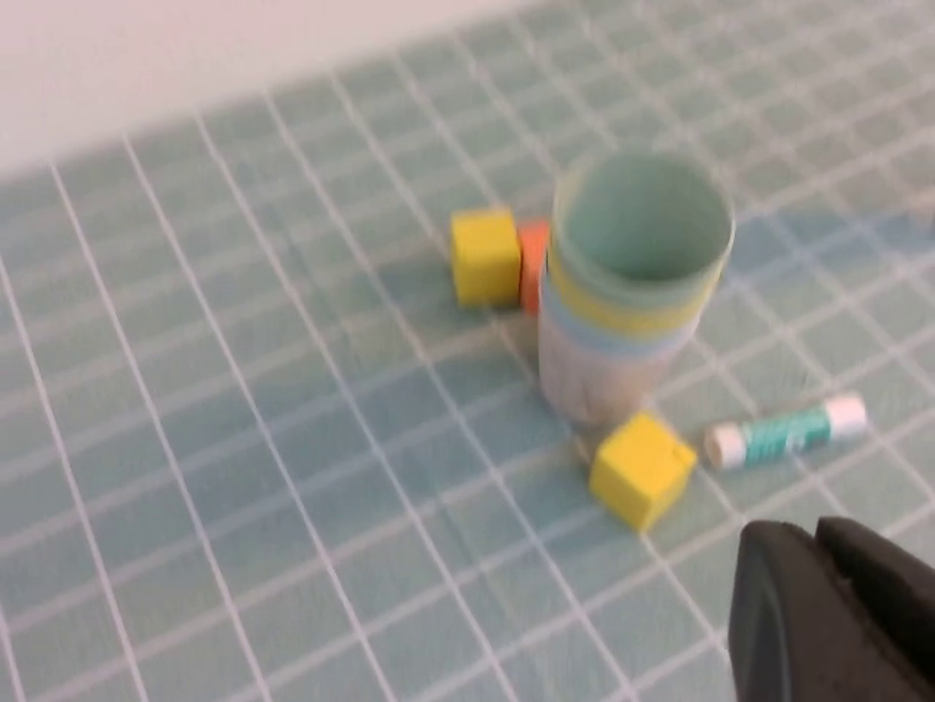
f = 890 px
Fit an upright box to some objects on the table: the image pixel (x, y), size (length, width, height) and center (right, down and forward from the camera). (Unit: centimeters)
1. yellow cube: [643, 468], [3.9, 3.7, 3.8], [8.4, 6.2, 43.2] cm
2. white cup: [590, 385], [6.9, 2.2, 8.7], [6.4, 1.5, 43.5] cm
3. teal and white marker: [729, 446], [8.5, 2.1, 1.9], [16.3, 4.5, 45.8] cm
4. yellow cube: [485, 246], [3.6, 3.5, 4.1], [1.1, -5.1, 50.7] cm

